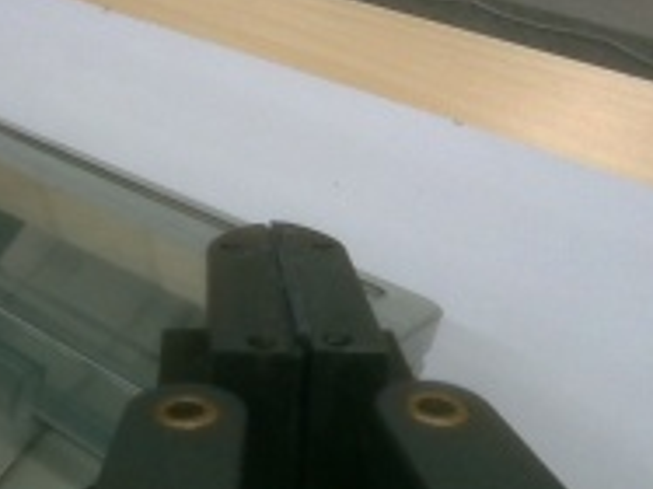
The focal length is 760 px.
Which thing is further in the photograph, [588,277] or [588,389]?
[588,277]

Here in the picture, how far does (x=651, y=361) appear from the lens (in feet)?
0.87

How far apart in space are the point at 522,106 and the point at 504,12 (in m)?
1.28

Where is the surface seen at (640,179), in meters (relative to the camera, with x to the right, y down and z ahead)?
(0.131, -0.028, 0.347)

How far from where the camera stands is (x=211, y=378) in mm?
80

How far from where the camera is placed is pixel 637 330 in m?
0.27

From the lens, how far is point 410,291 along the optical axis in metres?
0.28

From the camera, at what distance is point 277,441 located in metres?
0.08

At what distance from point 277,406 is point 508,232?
0.753ft

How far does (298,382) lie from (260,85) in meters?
0.28

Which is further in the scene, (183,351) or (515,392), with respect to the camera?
(515,392)

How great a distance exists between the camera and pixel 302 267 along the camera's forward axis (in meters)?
0.10

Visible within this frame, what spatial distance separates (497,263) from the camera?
0.944 ft

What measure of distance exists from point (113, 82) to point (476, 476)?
324mm

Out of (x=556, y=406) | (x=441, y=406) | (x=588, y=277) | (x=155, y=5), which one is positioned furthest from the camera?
(x=155, y=5)

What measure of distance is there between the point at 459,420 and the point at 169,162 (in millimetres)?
262

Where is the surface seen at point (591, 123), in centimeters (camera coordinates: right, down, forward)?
(11.9, -5.5, 37.0)

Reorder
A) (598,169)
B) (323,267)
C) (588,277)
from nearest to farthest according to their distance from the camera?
(323,267)
(588,277)
(598,169)

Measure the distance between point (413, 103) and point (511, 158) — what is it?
72mm

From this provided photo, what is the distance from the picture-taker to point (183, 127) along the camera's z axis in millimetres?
331

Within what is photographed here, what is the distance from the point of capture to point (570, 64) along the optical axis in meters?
0.40

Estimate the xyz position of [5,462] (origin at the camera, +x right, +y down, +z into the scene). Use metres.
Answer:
(-0.091, 0.062, 0.204)

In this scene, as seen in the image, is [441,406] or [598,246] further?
[598,246]
